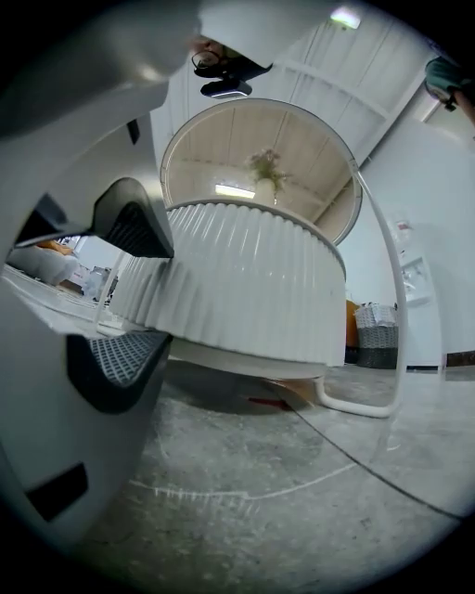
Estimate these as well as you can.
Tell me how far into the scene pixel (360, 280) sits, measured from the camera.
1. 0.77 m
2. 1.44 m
2. 1.44 m
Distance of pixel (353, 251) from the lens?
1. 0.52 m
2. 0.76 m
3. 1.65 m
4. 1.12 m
3. 1.65 m
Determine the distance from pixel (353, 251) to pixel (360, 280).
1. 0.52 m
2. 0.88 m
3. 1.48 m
1. 0.52 m
